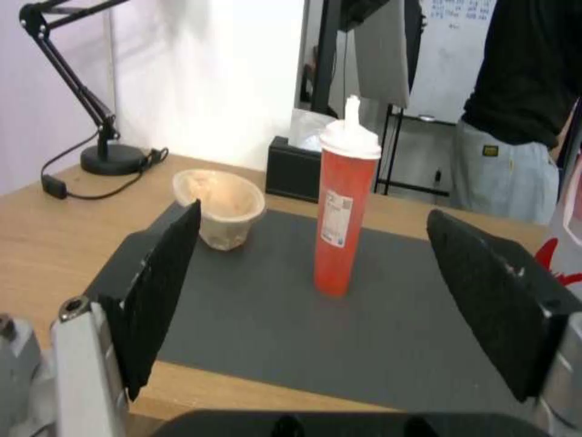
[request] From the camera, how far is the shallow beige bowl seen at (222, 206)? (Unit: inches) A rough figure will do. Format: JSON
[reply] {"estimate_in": 23}
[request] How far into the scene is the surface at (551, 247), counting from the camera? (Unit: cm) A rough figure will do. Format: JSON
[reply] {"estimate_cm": 51}
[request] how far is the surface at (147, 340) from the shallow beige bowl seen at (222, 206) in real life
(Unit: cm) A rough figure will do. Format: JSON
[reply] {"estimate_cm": 50}
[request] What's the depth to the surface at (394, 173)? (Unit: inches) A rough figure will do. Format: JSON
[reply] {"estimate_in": 122}
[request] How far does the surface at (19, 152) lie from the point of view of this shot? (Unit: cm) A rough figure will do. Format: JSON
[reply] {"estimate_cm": 90}
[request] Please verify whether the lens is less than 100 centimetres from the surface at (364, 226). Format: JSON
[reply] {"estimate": true}
